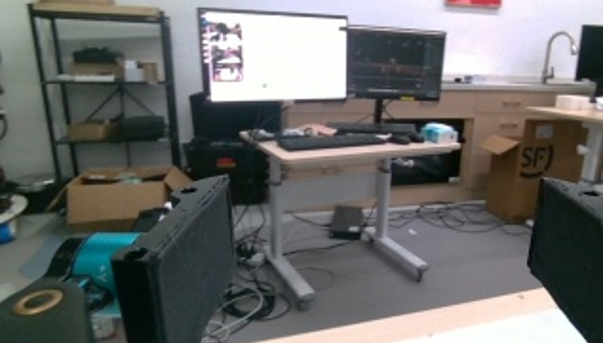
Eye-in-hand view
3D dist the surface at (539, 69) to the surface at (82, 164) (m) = 3.66
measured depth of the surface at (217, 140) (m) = 2.95
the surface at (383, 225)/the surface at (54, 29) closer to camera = surface at (383, 225)
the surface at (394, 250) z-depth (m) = 2.00
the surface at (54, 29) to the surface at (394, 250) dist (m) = 2.51
